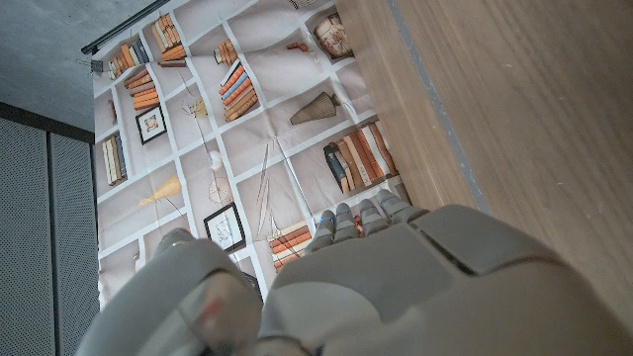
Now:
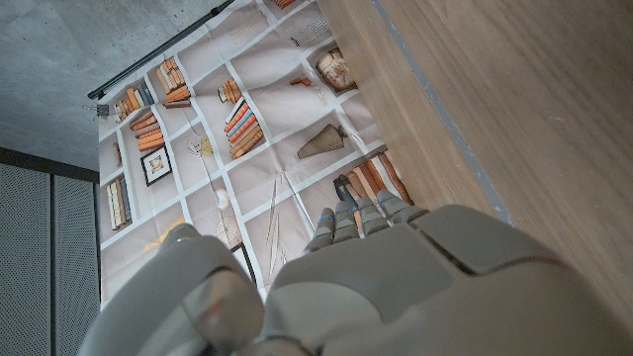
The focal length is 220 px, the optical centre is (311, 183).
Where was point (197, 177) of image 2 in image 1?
[191, 138]
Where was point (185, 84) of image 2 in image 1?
[181, 43]
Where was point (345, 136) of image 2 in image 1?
[338, 105]
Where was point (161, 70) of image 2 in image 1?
[157, 27]
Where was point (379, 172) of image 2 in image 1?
[368, 142]
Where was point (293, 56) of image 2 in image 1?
[291, 20]
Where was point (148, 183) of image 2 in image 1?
[143, 141]
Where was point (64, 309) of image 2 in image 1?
[65, 262]
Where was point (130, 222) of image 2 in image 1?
[125, 178]
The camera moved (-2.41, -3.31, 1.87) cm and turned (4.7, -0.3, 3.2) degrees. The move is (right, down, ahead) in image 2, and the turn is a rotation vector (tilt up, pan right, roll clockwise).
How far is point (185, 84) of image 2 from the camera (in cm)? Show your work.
In image 1: (181, 43)
Lens distortion: small, but non-square pixels can throw off triangulation
Depth ≈ 77.3 cm
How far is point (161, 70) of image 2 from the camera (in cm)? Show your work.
In image 1: (157, 27)
Lens distortion: small, but non-square pixels can throw off triangulation
Depth ≈ 81.1 cm
